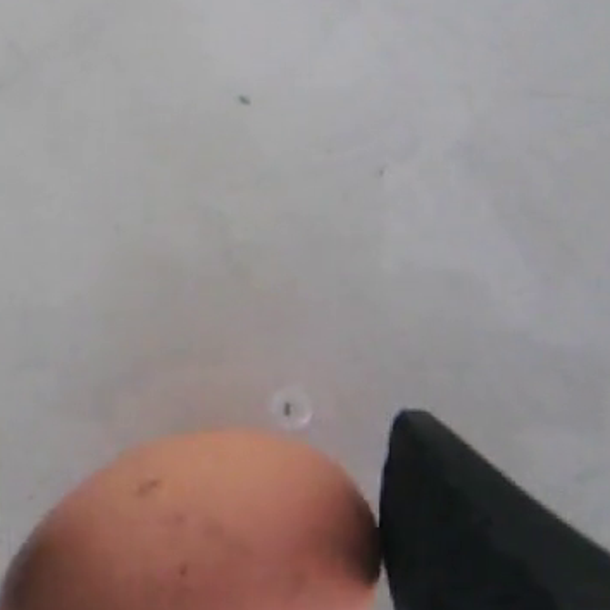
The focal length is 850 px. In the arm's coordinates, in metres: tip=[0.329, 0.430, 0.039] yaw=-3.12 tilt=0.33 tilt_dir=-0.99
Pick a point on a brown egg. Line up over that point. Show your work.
Brown egg: at (207, 564)
Where the gripper would land: (191, 470)
Error right in the picture ≈ 0.005 m
Error up in the picture ≈ -0.005 m
Picture right, in the arm's axes = (cos(yaw), sin(yaw)) = (cos(-3.12), sin(-3.12)) = (-1.000, -0.022)
Picture up, in the arm's axes = (-sin(yaw), cos(yaw)) = (0.022, -1.000)
Move = error right × picture right + error up × picture up = 0.005 × (-1.000, -0.022) + (-0.005) × (0.022, -1.000) = (-0.005, 0.005) m
Target = tip + move = (0.329, 0.430) + (-0.005, 0.005) = (0.324, 0.435) m
Length of the move = √((-0.005)² + 0.005²) = 0.007 m
Already lined up (within 0.02 m)? 0.007 < 0.02, so yes
